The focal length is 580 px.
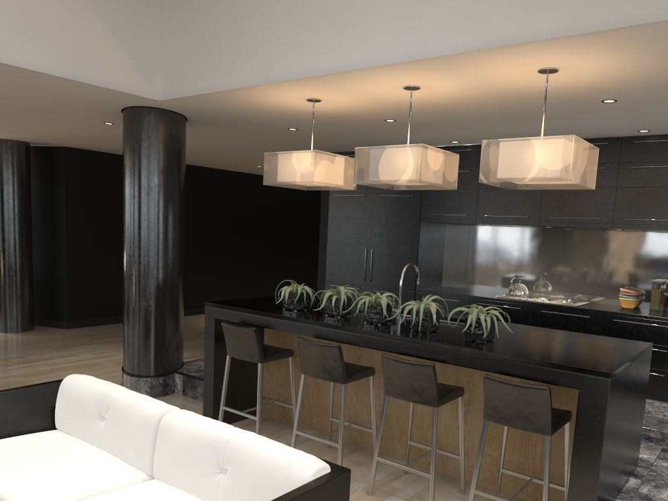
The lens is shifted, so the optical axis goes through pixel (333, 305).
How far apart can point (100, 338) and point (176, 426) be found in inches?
240

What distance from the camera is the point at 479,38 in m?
3.18

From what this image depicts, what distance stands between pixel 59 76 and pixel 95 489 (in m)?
3.17

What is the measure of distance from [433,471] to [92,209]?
7.42 metres

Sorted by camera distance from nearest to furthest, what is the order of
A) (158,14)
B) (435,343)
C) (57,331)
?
1. (435,343)
2. (158,14)
3. (57,331)

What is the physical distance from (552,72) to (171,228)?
3.60 m

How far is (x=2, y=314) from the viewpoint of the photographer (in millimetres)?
8296

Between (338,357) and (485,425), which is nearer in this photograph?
(485,425)

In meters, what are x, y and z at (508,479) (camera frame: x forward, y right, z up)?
(3.87, 1.17, -1.17)

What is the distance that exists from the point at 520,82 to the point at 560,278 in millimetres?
3396

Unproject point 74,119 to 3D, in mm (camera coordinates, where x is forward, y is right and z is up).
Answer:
(6083, -2739, 1972)

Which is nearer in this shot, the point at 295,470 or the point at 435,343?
the point at 295,470

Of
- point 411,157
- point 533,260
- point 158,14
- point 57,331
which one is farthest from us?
point 57,331

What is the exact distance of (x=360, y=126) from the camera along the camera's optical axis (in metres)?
5.70

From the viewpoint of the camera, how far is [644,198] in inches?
216

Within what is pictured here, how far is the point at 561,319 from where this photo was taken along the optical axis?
6.03 metres

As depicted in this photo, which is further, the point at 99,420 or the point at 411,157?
the point at 411,157

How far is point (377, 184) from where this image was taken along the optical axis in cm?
435

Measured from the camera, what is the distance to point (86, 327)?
9.02 meters

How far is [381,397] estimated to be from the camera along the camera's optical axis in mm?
4452

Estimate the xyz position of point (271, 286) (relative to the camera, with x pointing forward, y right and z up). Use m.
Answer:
(12.32, -1.33, 0.42)

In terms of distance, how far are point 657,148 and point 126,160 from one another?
498 cm

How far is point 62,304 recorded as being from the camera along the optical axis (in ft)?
28.9
